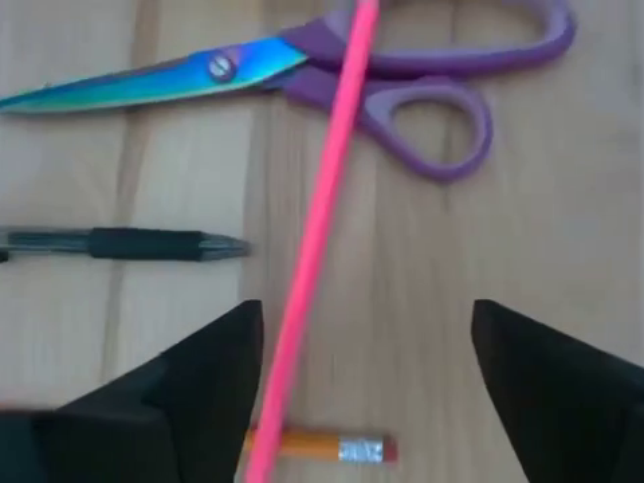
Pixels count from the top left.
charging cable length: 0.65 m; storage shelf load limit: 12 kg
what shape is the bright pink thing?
it's long, thin and straight, like a stick.
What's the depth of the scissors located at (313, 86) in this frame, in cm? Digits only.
14.8
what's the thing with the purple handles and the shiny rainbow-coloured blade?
a pair of scissors
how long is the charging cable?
the charging cable is 0.65 m long.
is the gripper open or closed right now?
it's open
